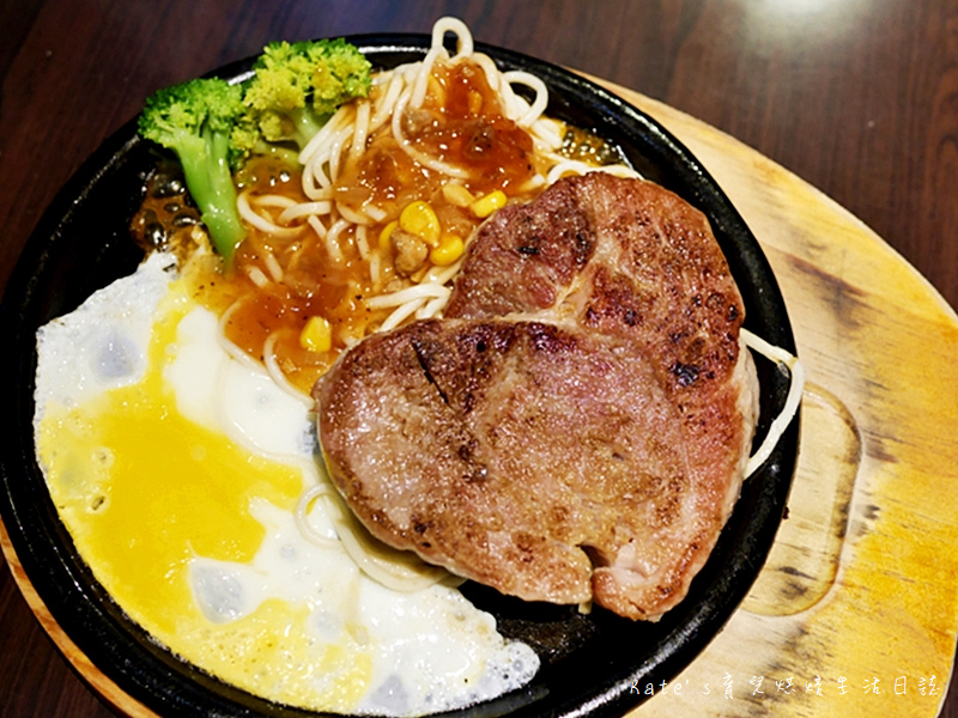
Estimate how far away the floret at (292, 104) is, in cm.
34.2
